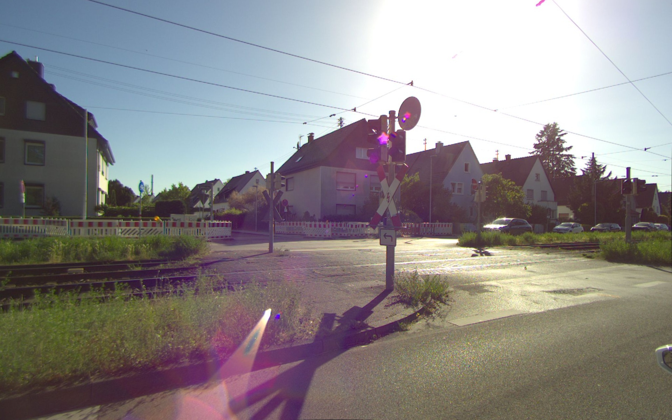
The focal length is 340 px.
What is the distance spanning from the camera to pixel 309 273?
7924 millimetres

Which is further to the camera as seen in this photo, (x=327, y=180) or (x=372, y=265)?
(x=327, y=180)

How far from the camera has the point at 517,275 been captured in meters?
8.44

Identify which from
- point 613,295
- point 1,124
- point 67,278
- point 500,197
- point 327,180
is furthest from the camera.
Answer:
point 500,197

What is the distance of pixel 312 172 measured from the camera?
34.8 meters

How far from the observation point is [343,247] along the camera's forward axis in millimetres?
14442

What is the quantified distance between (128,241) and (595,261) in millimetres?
15318

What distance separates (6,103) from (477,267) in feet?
96.3

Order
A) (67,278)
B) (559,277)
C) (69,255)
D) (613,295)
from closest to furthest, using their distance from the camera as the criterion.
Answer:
(613,295)
(67,278)
(559,277)
(69,255)

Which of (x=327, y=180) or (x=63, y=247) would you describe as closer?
(x=63, y=247)

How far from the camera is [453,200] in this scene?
3759cm

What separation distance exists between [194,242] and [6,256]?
4828mm

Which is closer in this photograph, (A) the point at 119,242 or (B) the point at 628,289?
(B) the point at 628,289

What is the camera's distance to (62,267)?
29.5ft

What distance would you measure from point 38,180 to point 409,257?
25.2 metres

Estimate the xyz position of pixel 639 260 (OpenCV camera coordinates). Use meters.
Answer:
(10.45, 1.61, 11.98)

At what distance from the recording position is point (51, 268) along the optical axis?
8.97 meters

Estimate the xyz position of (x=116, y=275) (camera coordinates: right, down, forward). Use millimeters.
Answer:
(-5298, 1445, 8217)

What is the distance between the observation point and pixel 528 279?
8.10m

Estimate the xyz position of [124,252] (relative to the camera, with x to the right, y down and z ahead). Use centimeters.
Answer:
(-664, 120, 1068)

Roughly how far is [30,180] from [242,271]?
2352 centimetres

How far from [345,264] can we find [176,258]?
221 inches

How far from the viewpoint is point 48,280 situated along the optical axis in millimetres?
7429
